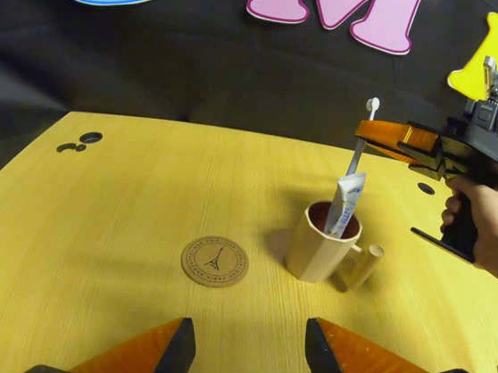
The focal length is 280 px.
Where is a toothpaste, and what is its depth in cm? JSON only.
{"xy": [345, 203], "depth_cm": 28.7}
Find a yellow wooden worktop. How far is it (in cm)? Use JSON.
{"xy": [87, 244], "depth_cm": 32.1}
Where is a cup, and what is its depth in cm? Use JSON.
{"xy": [321, 244], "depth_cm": 30.7}
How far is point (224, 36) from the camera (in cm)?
45.1
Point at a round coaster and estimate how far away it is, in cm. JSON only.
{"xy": [215, 261], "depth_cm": 35.0}
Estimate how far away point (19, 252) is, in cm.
27.4
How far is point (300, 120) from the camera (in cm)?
61.9
